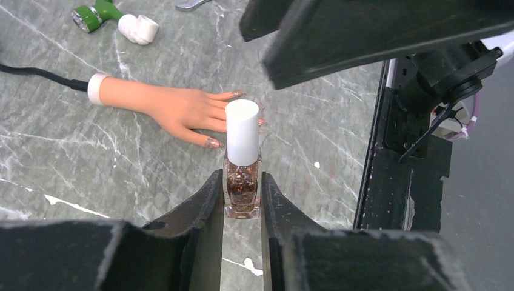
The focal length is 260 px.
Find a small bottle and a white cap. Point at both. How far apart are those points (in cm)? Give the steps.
Small bottle: at (241, 165), depth: about 12.9 cm
White cap: at (241, 110), depth: about 11.8 cm
Offset across the image: about 2.5 cm
Depth offset = 12.9 - 11.8 = 1.1 cm
Straight-line distance = sqrt(offset across the image^2 + depth offset^2) = sqrt(2.5^2 + 1.1^2) = 2.7 cm
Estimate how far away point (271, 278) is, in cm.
6.0
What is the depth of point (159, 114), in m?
0.388
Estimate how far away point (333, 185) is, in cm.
40.0
